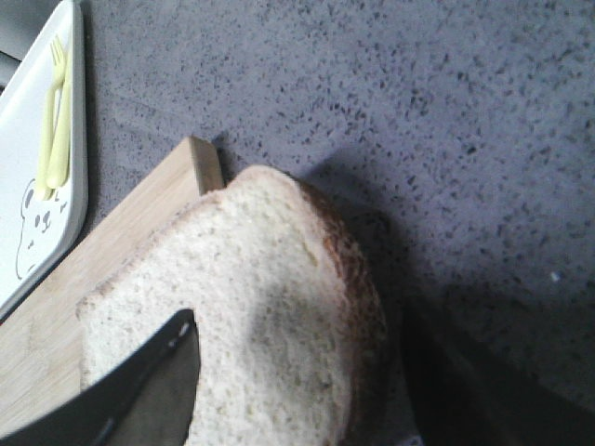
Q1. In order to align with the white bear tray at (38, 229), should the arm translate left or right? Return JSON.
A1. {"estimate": "left"}

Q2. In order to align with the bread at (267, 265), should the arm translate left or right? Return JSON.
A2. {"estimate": "left"}

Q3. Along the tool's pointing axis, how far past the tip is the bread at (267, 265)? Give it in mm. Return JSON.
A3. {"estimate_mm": 28}

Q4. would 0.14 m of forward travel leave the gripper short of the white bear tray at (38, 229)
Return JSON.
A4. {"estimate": true}

